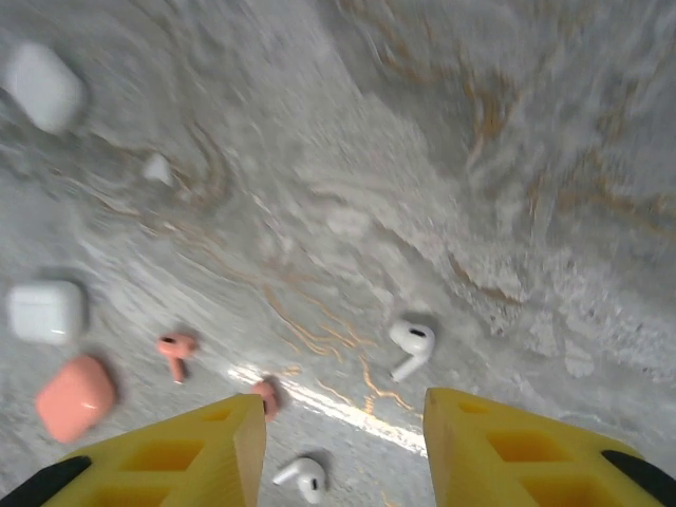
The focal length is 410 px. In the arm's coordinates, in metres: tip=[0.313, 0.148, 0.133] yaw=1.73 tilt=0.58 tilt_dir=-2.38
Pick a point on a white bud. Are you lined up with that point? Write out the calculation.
White bud: pixel (410, 343)
Going straight down, the gripper lands at: (425, 329)
Error right in the picture: about -0.007 m
Error up in the picture: about -0.007 m
Picture right, in the arm's axes = (cos(yaw), sin(yaw)) = (cos(1.73), sin(1.73)) = (-0.159, 0.987)
Picture up, in the arm's axes = (-sin(yaw), cos(yaw)) = (-0.987, -0.159)
Move = error right * picture right + error up * picture up = -0.007 * (-0.159, 0.987) + (-0.007) * (-0.987, -0.159) = (0.008, -0.006) m
Target = tip + move = (0.313, 0.148) + (0.008, -0.006) = (0.321, 0.142) m
Length of the move = sqrt(0.008^2 + (-0.006)^2) = 0.010 m
Lined up (within 0.02 m)? 0.010 < 0.02, so yes
